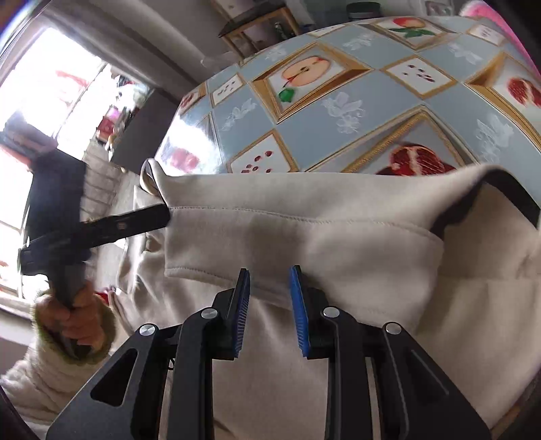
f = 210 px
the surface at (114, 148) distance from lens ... 101.5 centimetres
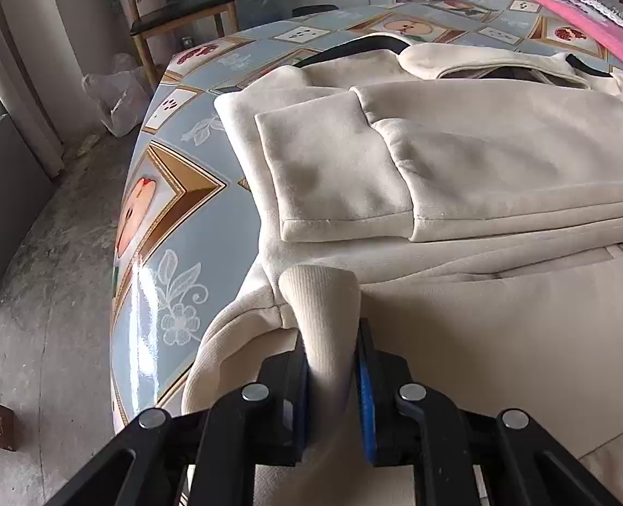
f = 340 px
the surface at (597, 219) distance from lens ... 14.0 centimetres
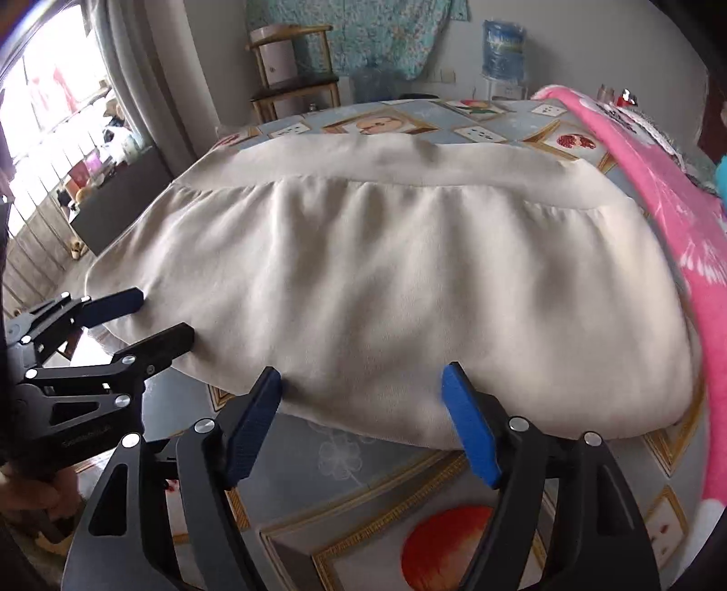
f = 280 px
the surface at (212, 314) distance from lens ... 14.5 centimetres
